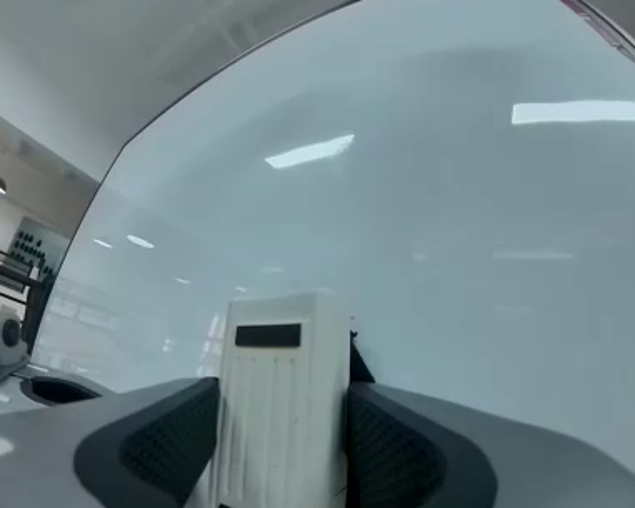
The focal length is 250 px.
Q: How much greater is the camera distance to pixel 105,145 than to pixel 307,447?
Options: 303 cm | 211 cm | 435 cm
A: 211 cm
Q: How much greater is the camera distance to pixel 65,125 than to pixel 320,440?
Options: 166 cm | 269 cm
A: 166 cm
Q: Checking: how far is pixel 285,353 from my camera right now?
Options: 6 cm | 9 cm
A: 9 cm
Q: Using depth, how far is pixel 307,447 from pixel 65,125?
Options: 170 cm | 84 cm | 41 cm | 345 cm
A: 345 cm
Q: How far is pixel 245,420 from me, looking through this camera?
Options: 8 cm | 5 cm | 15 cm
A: 8 cm
